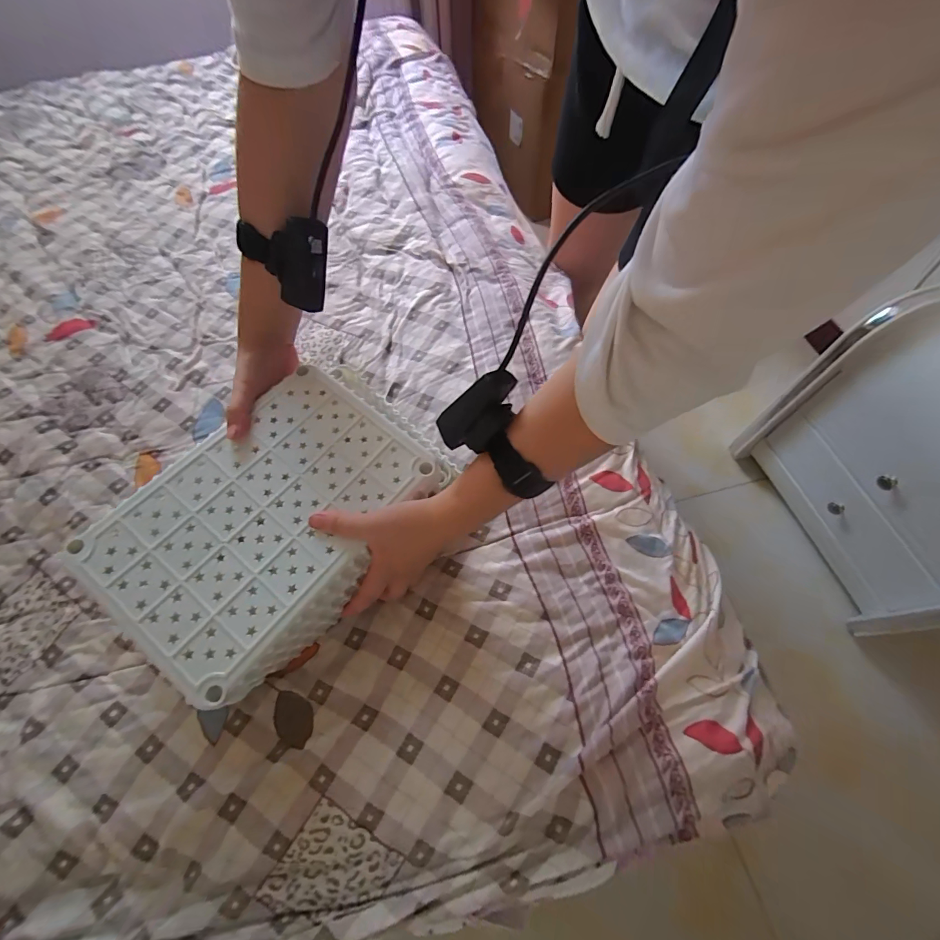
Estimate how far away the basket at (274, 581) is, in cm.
39.4
